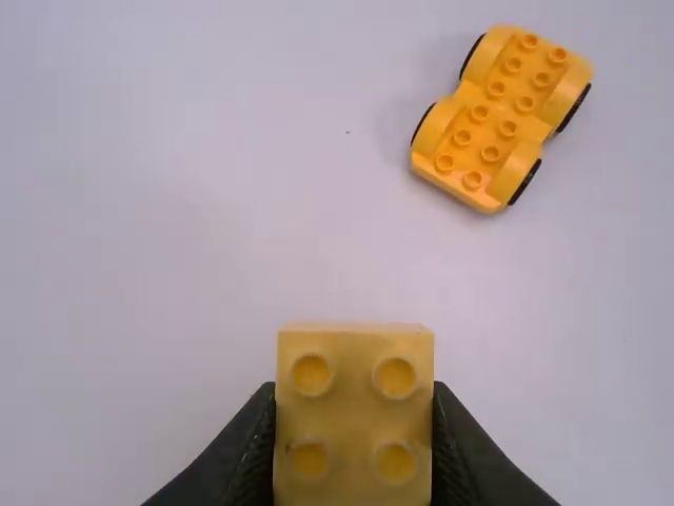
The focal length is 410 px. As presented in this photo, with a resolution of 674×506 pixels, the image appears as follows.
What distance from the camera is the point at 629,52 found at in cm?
22.5

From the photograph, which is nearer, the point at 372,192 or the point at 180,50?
the point at 372,192

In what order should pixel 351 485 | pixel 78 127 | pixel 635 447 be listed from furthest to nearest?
pixel 78 127, pixel 635 447, pixel 351 485

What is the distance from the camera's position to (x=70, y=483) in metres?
0.211

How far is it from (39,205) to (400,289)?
8.75 inches

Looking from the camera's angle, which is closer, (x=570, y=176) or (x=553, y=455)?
(x=553, y=455)

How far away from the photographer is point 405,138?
22.9cm

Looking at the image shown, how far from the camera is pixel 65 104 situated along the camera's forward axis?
10.24 inches

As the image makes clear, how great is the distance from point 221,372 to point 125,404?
5.5 cm

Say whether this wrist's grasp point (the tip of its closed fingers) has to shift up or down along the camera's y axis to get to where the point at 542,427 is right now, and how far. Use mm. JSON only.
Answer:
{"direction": "down", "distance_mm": 46}

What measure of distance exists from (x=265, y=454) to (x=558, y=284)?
0.584 feet

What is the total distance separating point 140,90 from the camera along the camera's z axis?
0.256m

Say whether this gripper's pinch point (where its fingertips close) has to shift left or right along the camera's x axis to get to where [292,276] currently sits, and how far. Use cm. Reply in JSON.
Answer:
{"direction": "left", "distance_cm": 2.9}

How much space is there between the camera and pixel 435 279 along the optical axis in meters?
0.212

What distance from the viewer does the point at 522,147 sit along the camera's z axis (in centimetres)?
19.0

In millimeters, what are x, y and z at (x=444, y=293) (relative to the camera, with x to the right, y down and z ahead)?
(50, 19, 210)

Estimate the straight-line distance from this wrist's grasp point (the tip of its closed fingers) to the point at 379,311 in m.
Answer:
0.118

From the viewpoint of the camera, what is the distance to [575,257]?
20.7cm

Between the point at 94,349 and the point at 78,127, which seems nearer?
the point at 94,349

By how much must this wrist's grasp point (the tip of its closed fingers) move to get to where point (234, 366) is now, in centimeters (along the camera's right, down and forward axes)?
(-5.9, 2.3, 12.0)

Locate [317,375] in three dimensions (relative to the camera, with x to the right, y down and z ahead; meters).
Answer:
(-0.006, 0.026, 0.090)

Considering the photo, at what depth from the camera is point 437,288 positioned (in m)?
0.211

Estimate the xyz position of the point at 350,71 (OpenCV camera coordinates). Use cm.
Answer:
(0.2, -11.0, 24.2)

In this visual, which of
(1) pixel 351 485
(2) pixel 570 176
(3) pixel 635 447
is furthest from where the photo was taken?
(2) pixel 570 176

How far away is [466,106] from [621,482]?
19.0cm

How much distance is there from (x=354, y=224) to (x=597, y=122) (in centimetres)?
14.2

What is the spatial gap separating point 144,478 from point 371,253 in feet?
0.536
